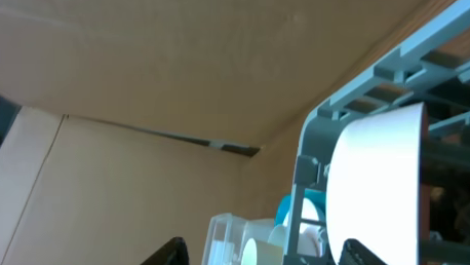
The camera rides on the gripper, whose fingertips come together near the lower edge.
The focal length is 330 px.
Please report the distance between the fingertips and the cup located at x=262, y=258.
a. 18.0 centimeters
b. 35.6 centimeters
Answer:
b
